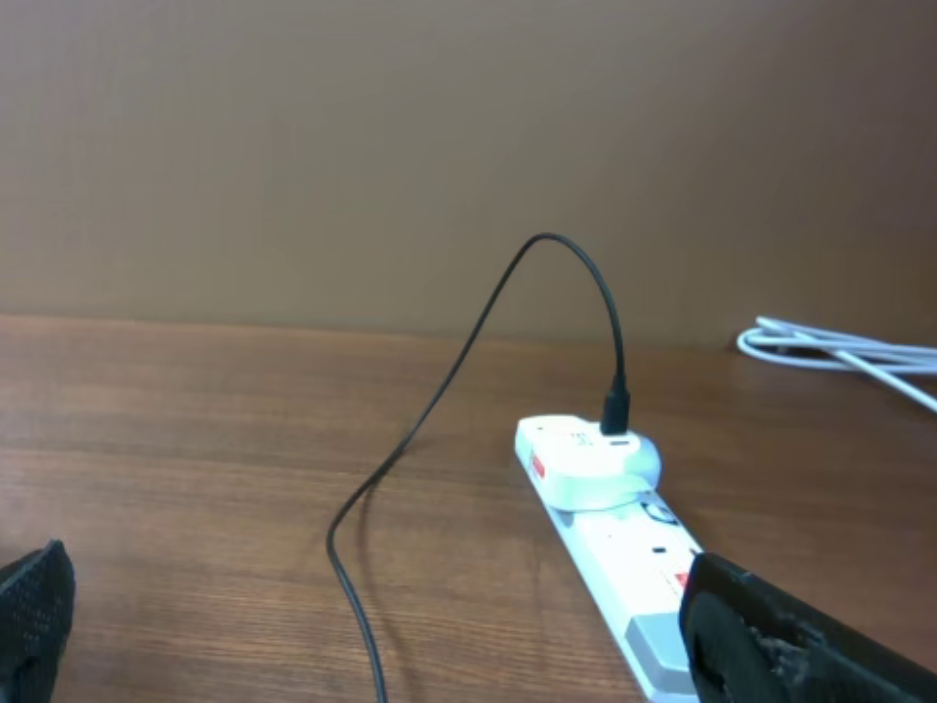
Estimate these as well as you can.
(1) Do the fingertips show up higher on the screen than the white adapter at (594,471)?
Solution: no
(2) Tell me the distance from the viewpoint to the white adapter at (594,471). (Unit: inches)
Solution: approx. 13.7in
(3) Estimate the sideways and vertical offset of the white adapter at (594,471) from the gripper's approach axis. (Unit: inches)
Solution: 4.6in to the right, 5.3in down
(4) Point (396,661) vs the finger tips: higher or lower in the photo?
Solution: lower
